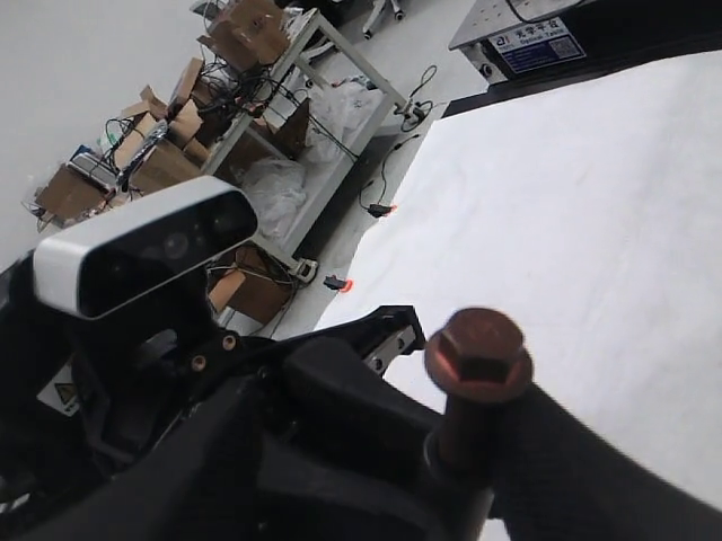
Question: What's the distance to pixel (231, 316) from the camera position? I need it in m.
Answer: 2.3 metres

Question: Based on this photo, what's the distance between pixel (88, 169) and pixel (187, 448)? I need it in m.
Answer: 3.0 metres

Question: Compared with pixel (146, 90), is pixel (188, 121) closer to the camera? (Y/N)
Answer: Y

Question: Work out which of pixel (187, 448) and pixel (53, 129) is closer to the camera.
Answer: pixel (187, 448)

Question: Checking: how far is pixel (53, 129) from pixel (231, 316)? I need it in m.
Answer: 1.6 metres

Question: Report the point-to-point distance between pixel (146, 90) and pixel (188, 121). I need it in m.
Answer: 0.7 metres

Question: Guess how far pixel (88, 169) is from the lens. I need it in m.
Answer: 2.8 metres

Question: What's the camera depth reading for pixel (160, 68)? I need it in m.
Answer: 3.2 metres

